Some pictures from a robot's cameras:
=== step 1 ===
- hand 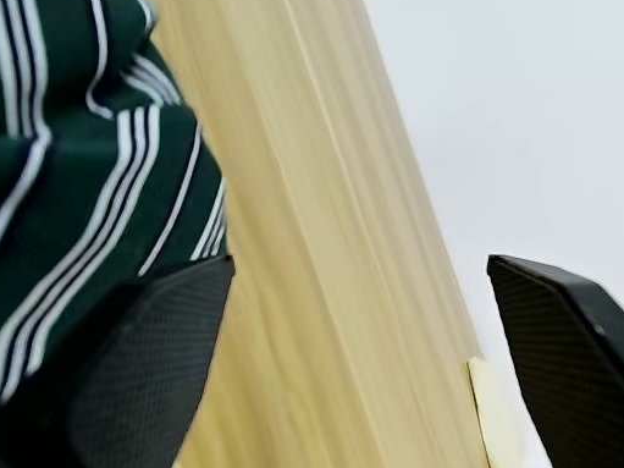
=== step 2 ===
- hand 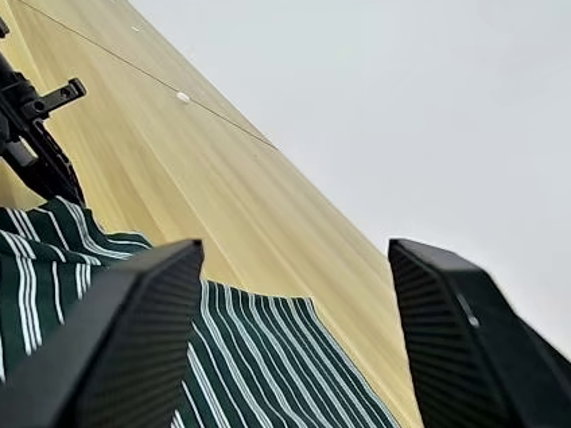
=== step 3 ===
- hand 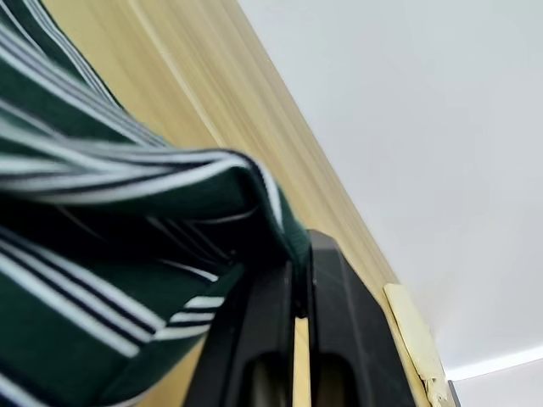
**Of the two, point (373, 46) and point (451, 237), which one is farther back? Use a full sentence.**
Between point (373, 46) and point (451, 237), the object deeper in the scene is point (451, 237).

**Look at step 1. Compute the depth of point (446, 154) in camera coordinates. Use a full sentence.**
The camera is separated from point (446, 154) by 57.9 cm.

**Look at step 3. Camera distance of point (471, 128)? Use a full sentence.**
Point (471, 128) is at a depth of 48.2 cm.

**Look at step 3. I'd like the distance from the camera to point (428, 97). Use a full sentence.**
In camera coordinates, point (428, 97) has a depth of 47.6 cm.

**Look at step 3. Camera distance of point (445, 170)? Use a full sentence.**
Point (445, 170) appears at a camera distance of 52.4 cm.

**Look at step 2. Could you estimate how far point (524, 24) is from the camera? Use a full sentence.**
The camera sees point (524, 24) at a depth of 69.4 cm.

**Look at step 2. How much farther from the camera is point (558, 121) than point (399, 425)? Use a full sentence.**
Behind point (399, 425), at a greater camera distance, sits point (558, 121), by 23.9 cm.

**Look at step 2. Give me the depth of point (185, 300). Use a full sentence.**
The camera sees point (185, 300) at a depth of 9.0 cm.

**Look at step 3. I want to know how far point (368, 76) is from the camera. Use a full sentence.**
Point (368, 76) appears at a camera distance of 48.1 cm.

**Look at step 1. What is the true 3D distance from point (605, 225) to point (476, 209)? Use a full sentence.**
A straight line from point (605, 225) to point (476, 209) would be 17.2 cm long.

